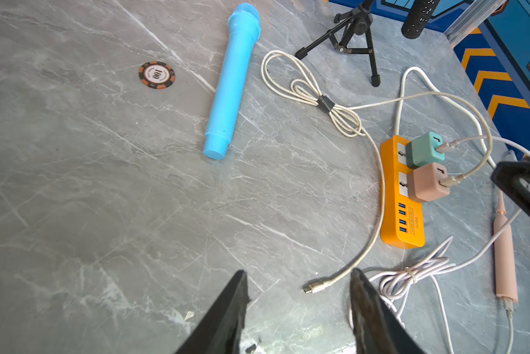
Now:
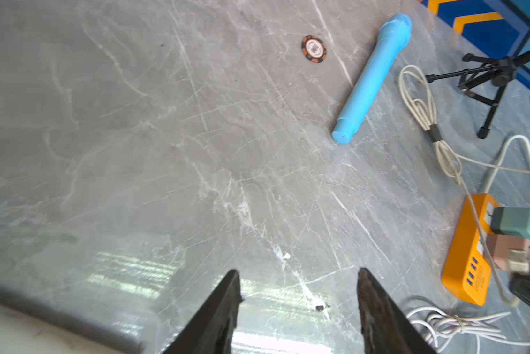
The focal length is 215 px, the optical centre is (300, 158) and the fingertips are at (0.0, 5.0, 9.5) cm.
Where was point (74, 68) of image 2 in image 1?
out of view
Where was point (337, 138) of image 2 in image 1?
[212, 156]
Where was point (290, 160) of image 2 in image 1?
[161, 206]
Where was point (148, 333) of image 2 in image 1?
out of view
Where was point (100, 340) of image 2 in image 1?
out of view
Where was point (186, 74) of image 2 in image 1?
out of view
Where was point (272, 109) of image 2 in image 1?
[120, 161]
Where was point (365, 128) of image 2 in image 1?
[247, 130]
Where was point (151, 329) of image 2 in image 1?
out of view
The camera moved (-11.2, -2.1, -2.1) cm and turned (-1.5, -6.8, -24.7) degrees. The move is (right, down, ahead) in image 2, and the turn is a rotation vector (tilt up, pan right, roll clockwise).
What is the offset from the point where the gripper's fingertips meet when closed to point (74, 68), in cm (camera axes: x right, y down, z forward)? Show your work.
Same point in image 1: out of view, so can't triangulate
Depth by eye ~ 20.1 cm
Right of the camera ~ -21.1 cm
Down from the camera ~ -7.8 cm
Offset = (right, down, depth) - fingertips = (-21.1, -7.8, 20.1) - (0.0, 5.0, 9.5) = (-21.1, -12.8, 10.6) cm
Would the fingertips close on that exact spot? no
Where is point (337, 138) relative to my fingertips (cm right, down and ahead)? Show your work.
Same point in image 1: (212, 156)
Lens distortion: small
With the camera's turn undone = (212, 156) rotated by (1.5, 6.8, 24.7) degrees = (249, 121)
Disparity in x = 249 - 337 = -88 px
Pixels from centre = 249 - 300 = -51 px
Depth = (focal length * move right - pixels from centre * move ahead) / disparity = (215 * (-11.2) - (-51) * (-2.1)) / (-88) = (-2408 - 107.1) / (-88) = -2515.1 / (-88) = 28.6 cm
Right of the camera ~ 5.0 cm
Down from the camera ~ -2.5 cm
Offset = (right, down, depth) - fingertips = (5.0, -2.5, 28.6) - (0.0, 5.0, 9.5) = (5.0, -7.5, 19.1) cm
Would the fingertips close on that exact spot? no
